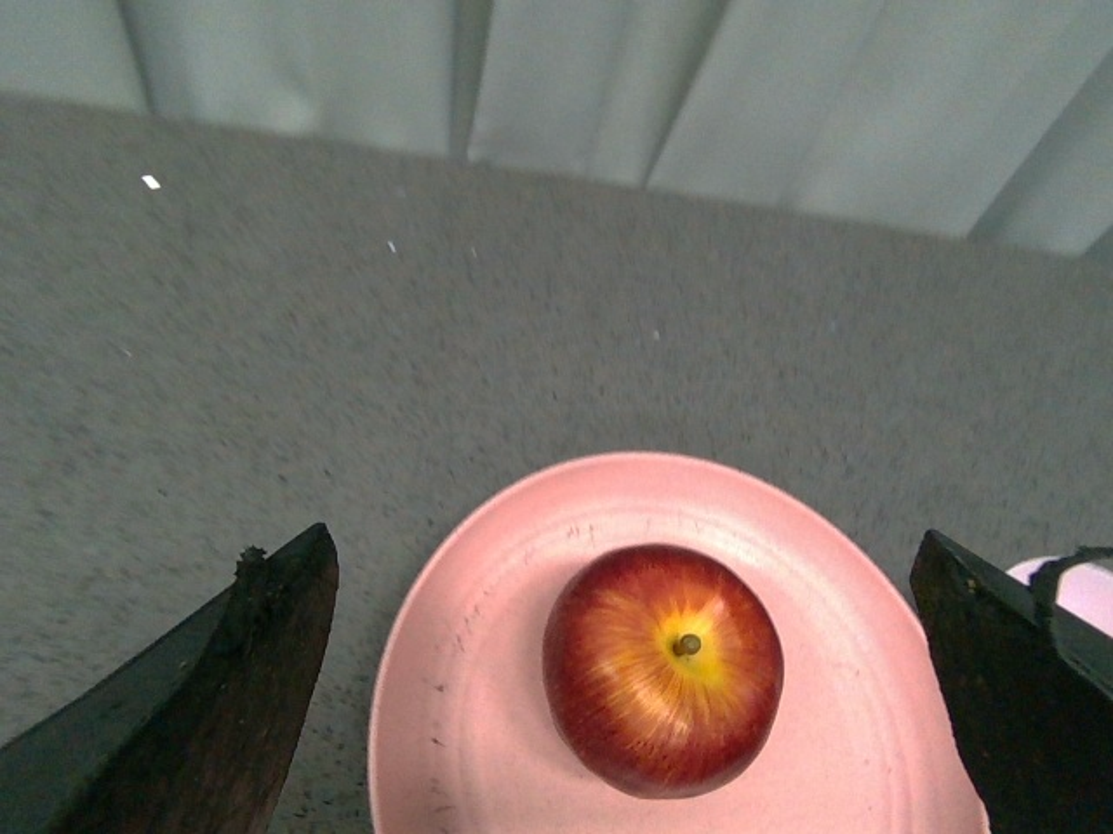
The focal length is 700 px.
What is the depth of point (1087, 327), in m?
0.503
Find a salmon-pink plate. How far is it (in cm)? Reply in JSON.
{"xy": [470, 754], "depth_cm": 24.4}
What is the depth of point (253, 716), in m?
0.078
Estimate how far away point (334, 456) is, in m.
0.313
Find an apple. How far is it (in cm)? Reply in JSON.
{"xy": [663, 661], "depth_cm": 20.8}
